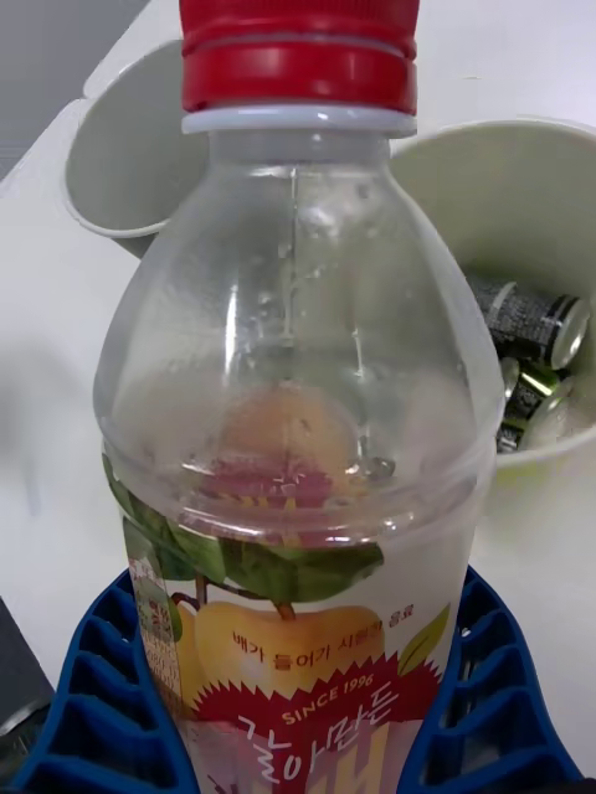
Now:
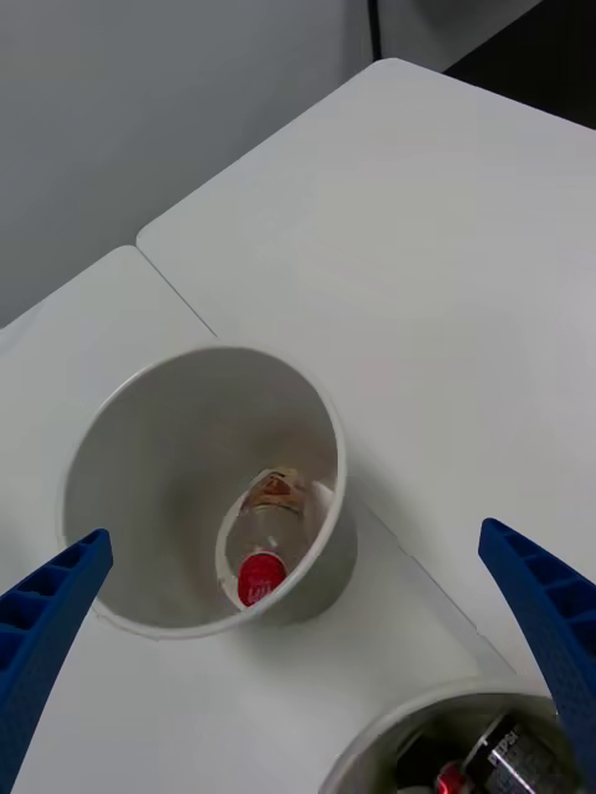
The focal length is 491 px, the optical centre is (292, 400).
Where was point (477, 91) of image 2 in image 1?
out of view
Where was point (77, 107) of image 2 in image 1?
out of view
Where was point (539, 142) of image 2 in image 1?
out of view
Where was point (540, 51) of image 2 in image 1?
out of view
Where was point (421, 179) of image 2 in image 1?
out of view
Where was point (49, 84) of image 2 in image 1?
out of view
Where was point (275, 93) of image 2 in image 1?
out of view
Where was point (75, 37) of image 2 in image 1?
out of view
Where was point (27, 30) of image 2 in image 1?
out of view
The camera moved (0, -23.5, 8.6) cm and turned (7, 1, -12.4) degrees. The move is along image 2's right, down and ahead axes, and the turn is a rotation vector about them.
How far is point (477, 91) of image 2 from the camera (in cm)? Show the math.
Match in image 1: out of view, so can't triangulate
Estimated depth ≈ 79.0 cm
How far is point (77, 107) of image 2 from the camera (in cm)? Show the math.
Match in image 1: out of view, so can't triangulate
Estimated depth ≈ 125.9 cm
